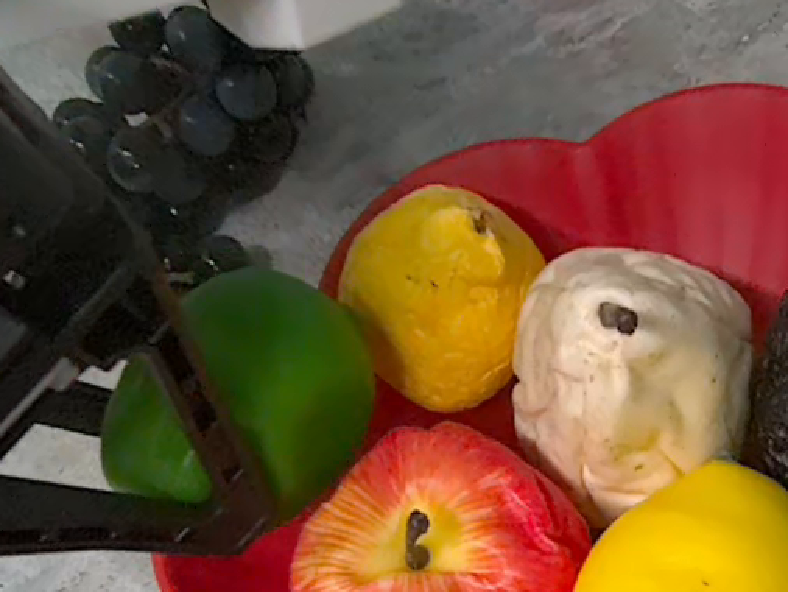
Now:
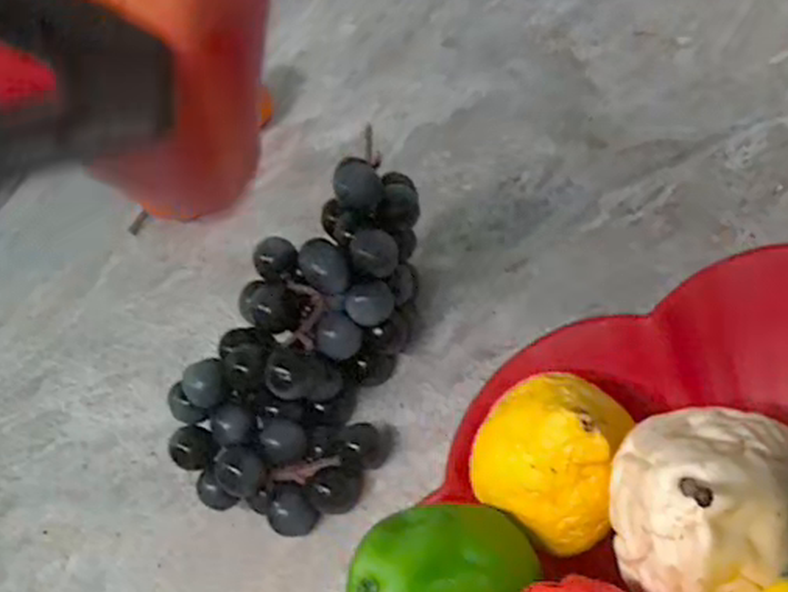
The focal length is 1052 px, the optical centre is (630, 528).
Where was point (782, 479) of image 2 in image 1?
[723, 342]
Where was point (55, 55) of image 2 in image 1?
moved
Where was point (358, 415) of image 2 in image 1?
[223, 229]
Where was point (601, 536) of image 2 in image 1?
[495, 386]
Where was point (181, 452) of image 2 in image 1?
out of view
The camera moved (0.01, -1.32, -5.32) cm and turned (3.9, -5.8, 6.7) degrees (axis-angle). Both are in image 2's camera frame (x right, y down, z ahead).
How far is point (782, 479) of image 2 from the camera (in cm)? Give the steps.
In image 1: (723, 342)
Lens distortion: small, but non-square pixels can throw off triangulation
Depth ≈ 30.0 cm
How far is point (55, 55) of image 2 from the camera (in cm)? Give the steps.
In image 1: it moved, so can't triangulate
Depth ≈ 14.5 cm
